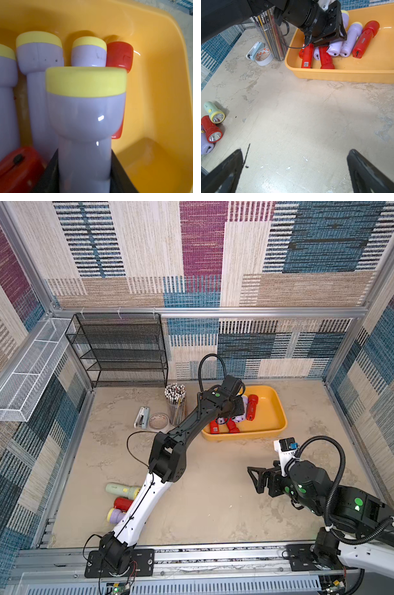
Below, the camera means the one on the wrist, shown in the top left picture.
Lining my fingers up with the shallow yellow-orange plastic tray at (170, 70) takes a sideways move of 0.136 metres to the right.
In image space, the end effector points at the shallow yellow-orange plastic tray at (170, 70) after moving up.
